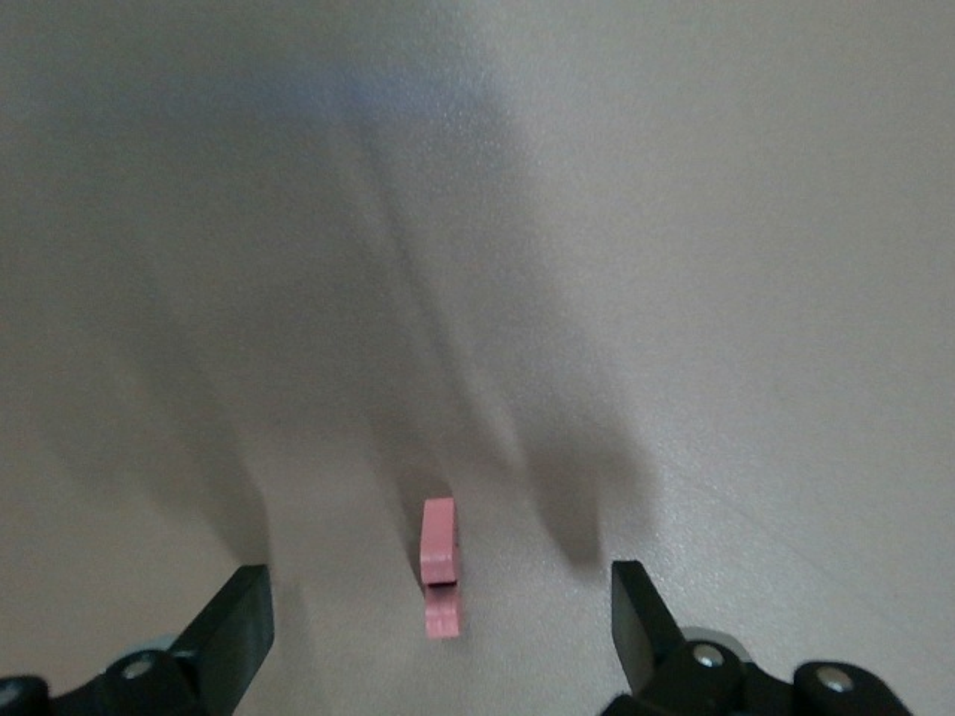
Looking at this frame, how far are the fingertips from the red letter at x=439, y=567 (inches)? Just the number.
0.9

